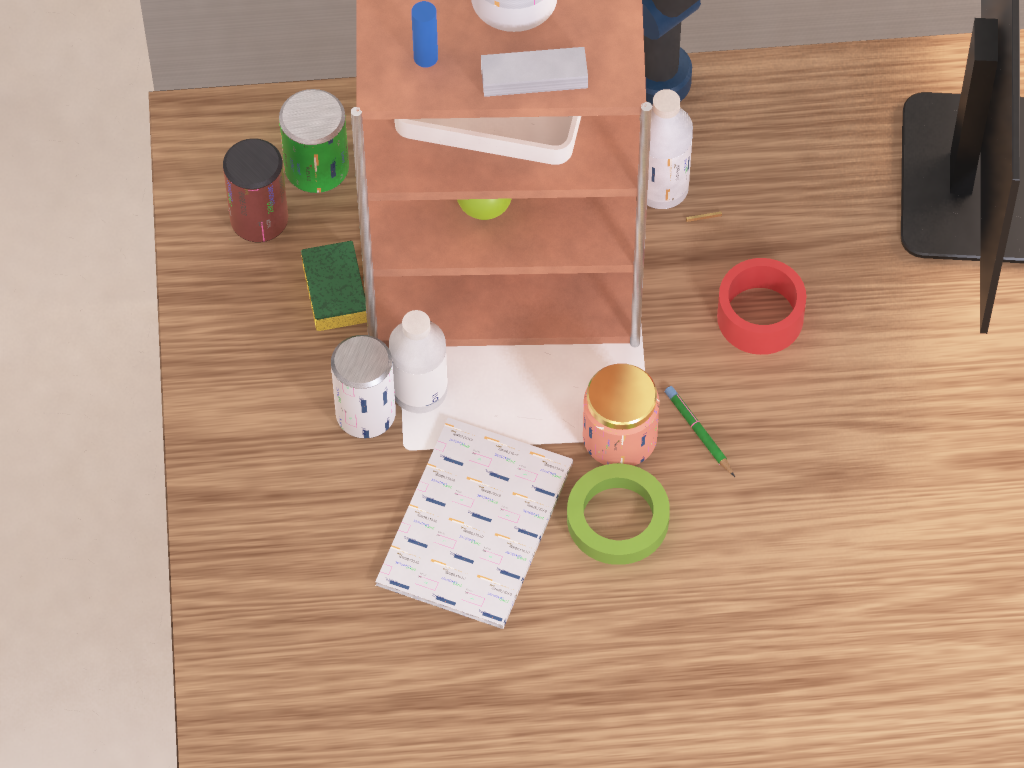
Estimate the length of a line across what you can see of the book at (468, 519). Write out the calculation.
Actual size ≈ 14.7 cm
Edge pixels: (413, 496), (536, 548)
Size in pixels = √((536 - 413)² + (548 - 496)²) = 134 px
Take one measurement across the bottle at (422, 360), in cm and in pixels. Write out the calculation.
Actual size ≈ 5.8 cm
Edge pixels: (392, 362), (446, 360)
Size in pixels = √((446 - 392)² + (362 - 360)²) = 54 px
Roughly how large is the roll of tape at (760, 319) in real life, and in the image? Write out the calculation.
Actual size ≈ 10.6 cm
Edge pixels: (757, 353), (766, 258)
Size in pixels = √((766 - 757)² + (353 - 258)²) = 95 px
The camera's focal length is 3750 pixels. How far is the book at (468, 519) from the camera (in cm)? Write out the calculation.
Depth = focal length · actual size / size in pixels = 3750 · 14.7 / 134 = 411.4 cm
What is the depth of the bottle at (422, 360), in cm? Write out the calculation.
Depth = focal length · actual size / size in pixels = 3750 · 5.8 / 54 = 402.8 cm
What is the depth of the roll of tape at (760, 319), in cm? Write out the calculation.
Depth = focal length · actual size / size in pixels = 3750 · 10.6 / 95 = 418.4 cm
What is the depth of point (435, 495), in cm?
406.8
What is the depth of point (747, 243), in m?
4.233
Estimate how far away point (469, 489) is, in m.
4.071
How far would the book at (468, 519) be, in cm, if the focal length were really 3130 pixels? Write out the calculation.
Depth = focal length · actual size / size in pixels = 3130 · 14.7 / 134 = 343.4 cm
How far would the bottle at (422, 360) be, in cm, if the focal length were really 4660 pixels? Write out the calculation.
Depth = focal length · actual size / size in pixels = 4660 · 5.8 / 54 = 500.5 cm
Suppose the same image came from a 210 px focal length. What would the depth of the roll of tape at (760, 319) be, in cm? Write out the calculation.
Depth = focal length · actual size / size in pixels = 210 · 10.6 / 95 = 23.4 cm
